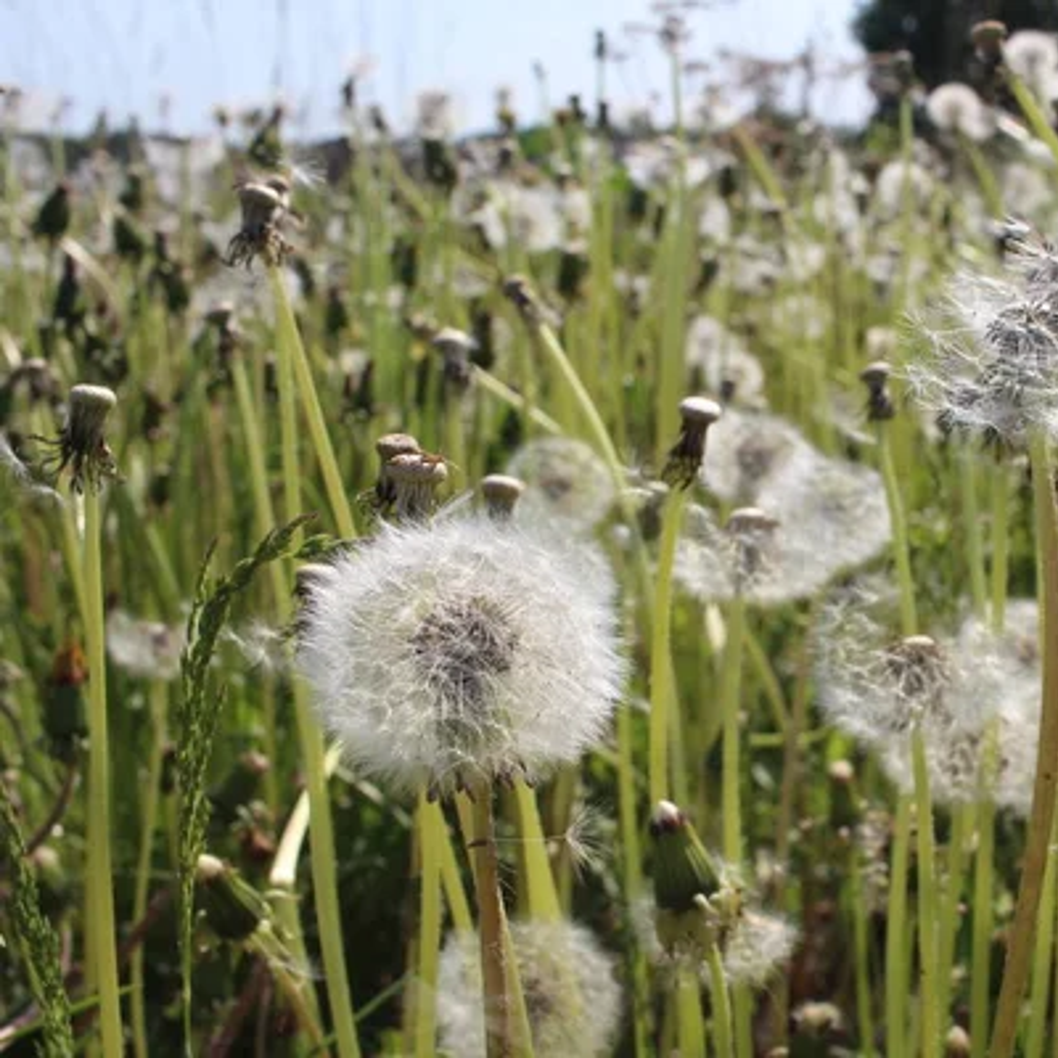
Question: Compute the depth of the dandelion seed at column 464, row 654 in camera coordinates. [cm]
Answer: 40.3 centimetres

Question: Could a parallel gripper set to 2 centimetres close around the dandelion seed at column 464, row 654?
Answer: no

